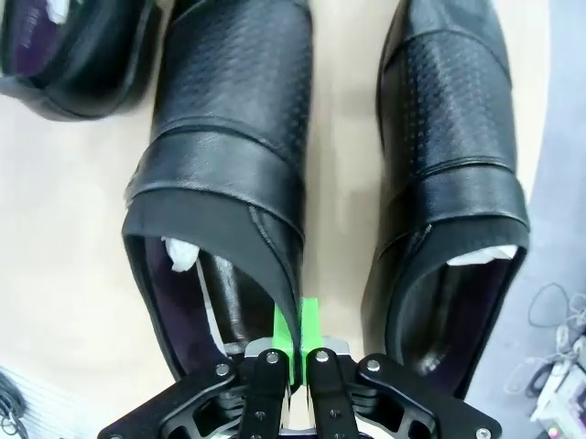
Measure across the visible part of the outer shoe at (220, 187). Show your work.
Real size ≈ 6.5 cm
Opposite edges: (130, 184), (304, 191)
Size in the image = √((304 − 130)² + (191 − 184)²) = 174 px
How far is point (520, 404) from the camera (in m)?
1.451
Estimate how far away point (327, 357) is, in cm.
10.4
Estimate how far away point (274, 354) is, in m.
0.104
